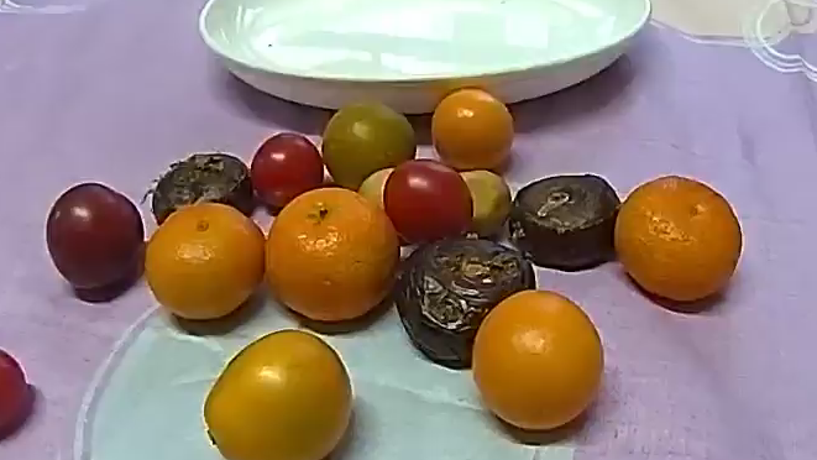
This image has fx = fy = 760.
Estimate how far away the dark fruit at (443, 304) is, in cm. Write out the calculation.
Real size ≈ 4.4 cm
Opposite edges: (413, 343), (496, 240)
Apparent size = √((496 − 413)² + (343 − 240)²) = 132 px
Distance = focal length × real size / apparent size = 760 × 4.4 / 132 = 25.3 cm
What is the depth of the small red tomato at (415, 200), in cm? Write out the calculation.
Real size ≈ 2.9 cm
Opposite edges: (385, 207), (468, 190)
Apparent size = √((468 − 385)² + (207 − 190)²) = 85 px
Distance = focal length × real size / apparent size = 760 × 2.9 / 85 = 25.9 cm
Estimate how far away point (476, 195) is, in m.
0.276
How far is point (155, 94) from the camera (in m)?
0.384
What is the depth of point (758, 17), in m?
0.461
